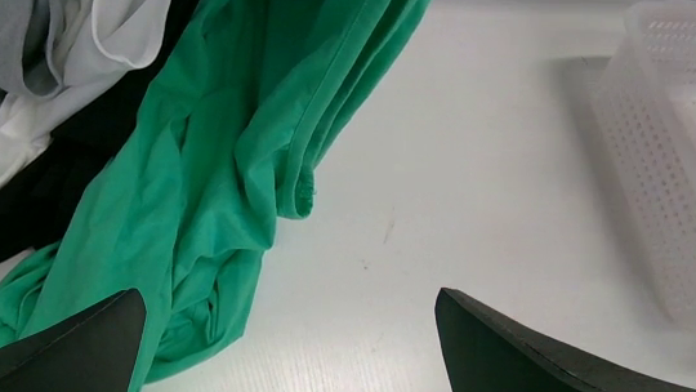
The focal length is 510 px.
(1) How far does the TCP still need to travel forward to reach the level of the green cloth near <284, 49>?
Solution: 23.4 cm
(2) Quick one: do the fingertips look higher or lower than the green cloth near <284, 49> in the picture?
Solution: lower
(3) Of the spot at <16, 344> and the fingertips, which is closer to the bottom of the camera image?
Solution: the spot at <16, 344>
